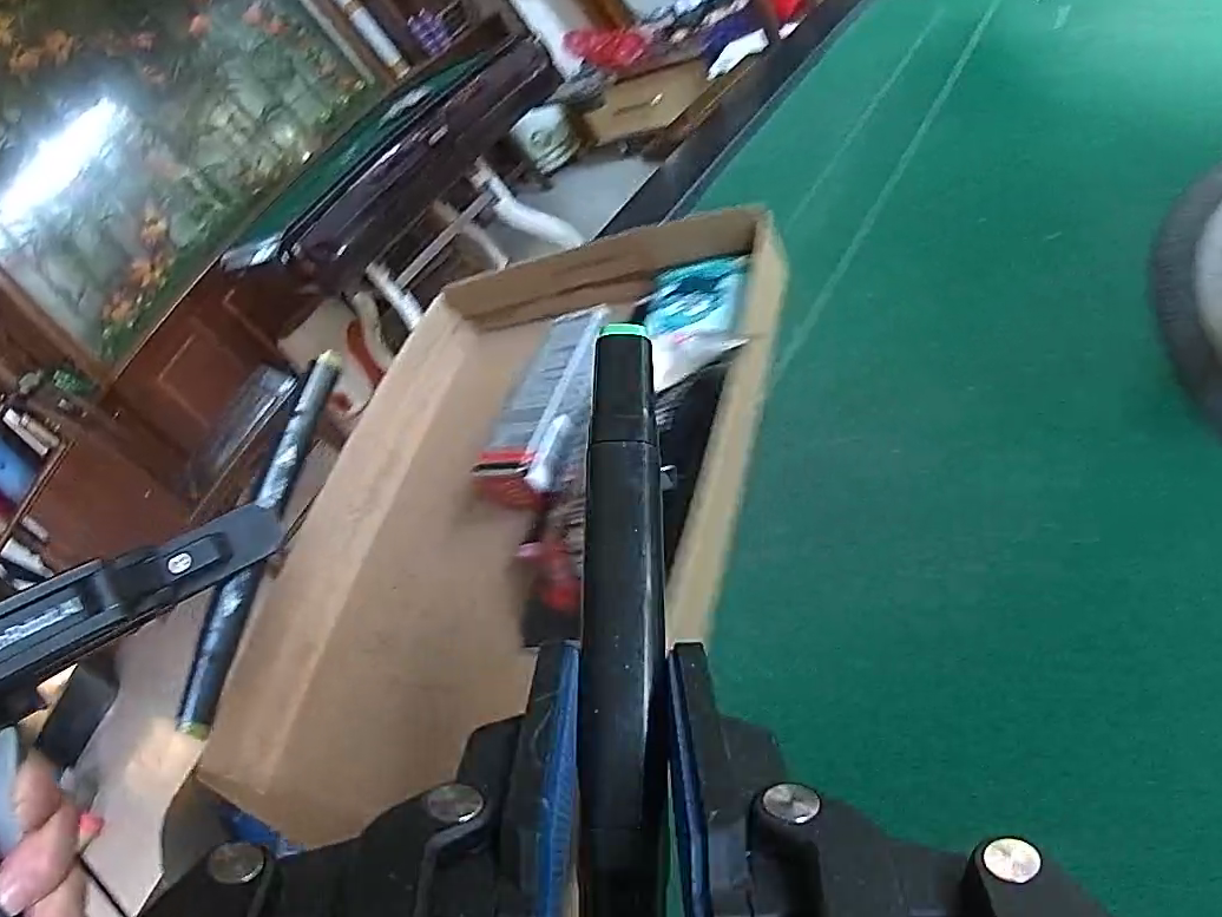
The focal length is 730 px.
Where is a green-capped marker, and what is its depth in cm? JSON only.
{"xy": [623, 620], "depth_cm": 12.4}
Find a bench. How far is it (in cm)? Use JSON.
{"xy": [1042, 620], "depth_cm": 17.7}
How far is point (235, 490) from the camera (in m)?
1.606
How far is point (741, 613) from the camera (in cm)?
23.6
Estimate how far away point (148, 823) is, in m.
1.697
